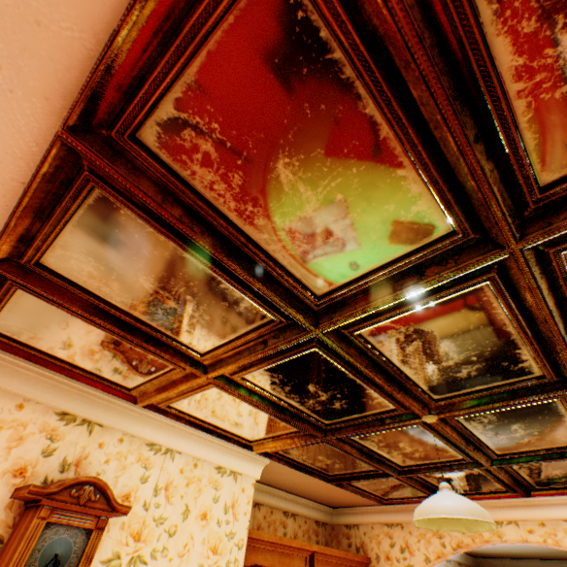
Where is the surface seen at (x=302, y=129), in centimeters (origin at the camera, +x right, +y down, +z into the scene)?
(6, -51, 102)

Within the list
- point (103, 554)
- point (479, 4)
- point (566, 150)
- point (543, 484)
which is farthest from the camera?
point (543, 484)

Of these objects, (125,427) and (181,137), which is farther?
(125,427)

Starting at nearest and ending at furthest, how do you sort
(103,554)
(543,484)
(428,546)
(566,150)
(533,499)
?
(566,150)
(103,554)
(543,484)
(533,499)
(428,546)

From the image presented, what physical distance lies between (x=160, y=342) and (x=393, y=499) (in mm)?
4558

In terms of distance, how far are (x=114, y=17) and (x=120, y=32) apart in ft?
0.29

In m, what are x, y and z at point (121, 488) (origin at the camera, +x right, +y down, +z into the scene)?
(-1.34, 1.71, 2.68)

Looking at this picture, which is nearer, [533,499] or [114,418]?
[114,418]

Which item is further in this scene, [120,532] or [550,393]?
[120,532]

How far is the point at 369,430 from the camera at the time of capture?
2717 mm

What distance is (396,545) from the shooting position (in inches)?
188

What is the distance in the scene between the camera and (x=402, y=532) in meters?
4.82

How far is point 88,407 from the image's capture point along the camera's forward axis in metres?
2.70

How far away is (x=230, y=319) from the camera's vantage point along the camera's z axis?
184 centimetres

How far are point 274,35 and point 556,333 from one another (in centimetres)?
185

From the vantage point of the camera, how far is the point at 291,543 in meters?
3.93

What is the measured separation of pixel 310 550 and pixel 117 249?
182 inches

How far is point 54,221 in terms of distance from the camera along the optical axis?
1401mm

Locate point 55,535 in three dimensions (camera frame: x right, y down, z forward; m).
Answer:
(-1.44, 1.59, 2.06)

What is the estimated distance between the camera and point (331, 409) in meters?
2.60

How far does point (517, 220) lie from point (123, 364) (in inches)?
101

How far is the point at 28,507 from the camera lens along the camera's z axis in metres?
2.20

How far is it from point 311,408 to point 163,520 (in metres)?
1.65
